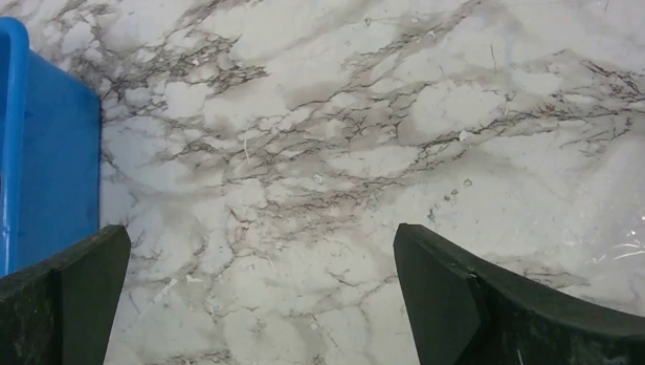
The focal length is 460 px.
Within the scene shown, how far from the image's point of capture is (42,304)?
89mm

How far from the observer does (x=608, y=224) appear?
1.039 ft

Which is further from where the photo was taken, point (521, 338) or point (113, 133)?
point (113, 133)

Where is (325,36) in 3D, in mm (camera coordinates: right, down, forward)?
(2, -134, 416)

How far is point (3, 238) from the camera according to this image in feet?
1.149

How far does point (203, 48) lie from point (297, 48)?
0.111m

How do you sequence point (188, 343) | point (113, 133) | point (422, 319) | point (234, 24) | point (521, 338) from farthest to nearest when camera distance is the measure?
1. point (113, 133)
2. point (234, 24)
3. point (188, 343)
4. point (422, 319)
5. point (521, 338)

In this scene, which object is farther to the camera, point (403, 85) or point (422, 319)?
point (403, 85)

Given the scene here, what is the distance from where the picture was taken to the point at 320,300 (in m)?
0.379

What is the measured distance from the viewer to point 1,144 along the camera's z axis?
0.561 meters

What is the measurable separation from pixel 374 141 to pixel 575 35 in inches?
6.42

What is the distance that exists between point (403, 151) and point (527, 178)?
0.301 ft

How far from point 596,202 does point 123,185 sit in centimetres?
43.2

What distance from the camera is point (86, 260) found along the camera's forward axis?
0.110m

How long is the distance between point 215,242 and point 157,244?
0.229 feet

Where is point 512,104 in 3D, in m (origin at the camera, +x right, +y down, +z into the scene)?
(0.141, -0.058, 0.350)

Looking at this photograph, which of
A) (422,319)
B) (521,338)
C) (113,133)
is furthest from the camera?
(113,133)

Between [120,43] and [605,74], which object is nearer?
[605,74]

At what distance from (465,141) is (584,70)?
0.093 meters

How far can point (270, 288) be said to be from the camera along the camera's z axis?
39.6cm

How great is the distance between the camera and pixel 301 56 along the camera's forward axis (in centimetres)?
42.2

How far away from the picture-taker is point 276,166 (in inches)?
16.27

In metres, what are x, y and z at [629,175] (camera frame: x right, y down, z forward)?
(0.203, -0.005, 0.317)
